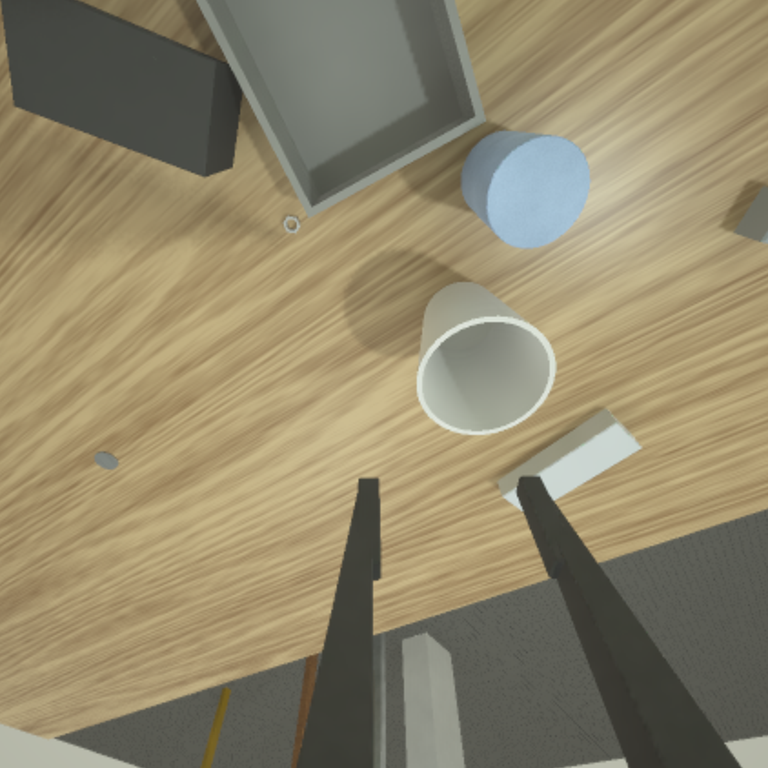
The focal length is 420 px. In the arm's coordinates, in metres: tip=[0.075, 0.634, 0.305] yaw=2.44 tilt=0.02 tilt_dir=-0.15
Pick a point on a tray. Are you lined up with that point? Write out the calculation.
Tray: at (346, 75)
Spot straight below the gripper: (410, 273)
Error right in the picture ≈ -0.039 m
Error up in the picture ≈ 0.106 m
Picture right, in the arm's axes = (cos(yaw), sin(yaw)) = (cos(2.44), sin(2.44)) = (-0.764, 0.645)
Picture up, in the arm's axes = (-sin(yaw), cos(yaw)) = (-0.645, -0.764)
Move = error right * picture right + error up * picture up = -0.039 * (-0.764, 0.645) + 0.106 * (-0.645, -0.764) = (-0.039, -0.106) m
Target = tip + move = (0.075, 0.634) + (-0.039, -0.106) = (0.036, 0.528) m
Distance to move = sqrt((-0.039)^2 + (-0.106)^2) = 0.113 m
Lined up (within 0.02 m)? 0.113 >= 0.02, so no
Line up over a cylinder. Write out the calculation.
Cylinder: at (526, 186)
Spot straight below the gripper: (410, 273)
Error right in the picture ≈ 0.046 m
Error up in the picture ≈ 0.061 m
Picture right, in the arm's axes = (cos(yaw), sin(yaw)) = (cos(2.44), sin(2.44)) = (-0.764, 0.645)
Picture up, in the arm's axes = (-sin(yaw), cos(yaw)) = (-0.645, -0.764)
Move = error right * picture right + error up * picture up = 0.046 * (-0.764, 0.645) + 0.061 * (-0.645, -0.764) = (-0.074, -0.017) m
Target = tip + move = (0.075, 0.634) + (-0.074, -0.017) = (0.001, 0.617) m
Distance to move = sqrt((-0.074)^2 + (-0.017)^2) = 0.076 m
Already lined up (within 0.02 m)? 0.076 >= 0.02, so no
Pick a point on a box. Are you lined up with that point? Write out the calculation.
Box: at (119, 80)
Spot straight below the gripper: (410, 273)
Error right in the picture ≈ -0.140 m
Error up in the picture ≈ 0.103 m
Picture right, in the arm's axes = (cos(yaw), sin(yaw)) = (cos(2.44), sin(2.44)) = (-0.764, 0.645)
Picture up, in the arm's axes = (-sin(yaw), cos(yaw)) = (-0.645, -0.764)
Move = error right * picture right + error up * picture up = -0.140 * (-0.764, 0.645) + 0.103 * (-0.645, -0.764) = (0.041, -0.169) m
Target = tip + move = (0.075, 0.634) + (0.041, -0.169) = (0.116, 0.465) m
Distance to move = sqrt(0.041^2 + (-0.169)^2) = 0.174 m
Lined up (within 0.02 m)? 0.174 >= 0.02, so no
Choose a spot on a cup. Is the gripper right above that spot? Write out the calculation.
Cup: at (481, 363)
Spot straight below the gripper: (410, 273)
Error right in the picture ≈ 0.051 m
Error up in the picture ≈ -0.056 m
Picture right, in the arm's axes = (cos(yaw), sin(yaw)) = (cos(2.44), sin(2.44)) = (-0.764, 0.645)
Picture up, in the arm's axes = (-sin(yaw), cos(yaw)) = (-0.645, -0.764)
Move = error right * picture right + error up * picture up = 0.051 * (-0.764, 0.645) + (-0.056) * (-0.645, -0.764) = (-0.003, 0.076) m
Target = tip + move = (0.075, 0.634) + (-0.003, 0.076) = (0.072, 0.710) m
Distance to move = sqrt((-0.003)^2 + 0.076^2) = 0.076 m
Lined up (within 0.02 m)? 0.076 >= 0.02, so no
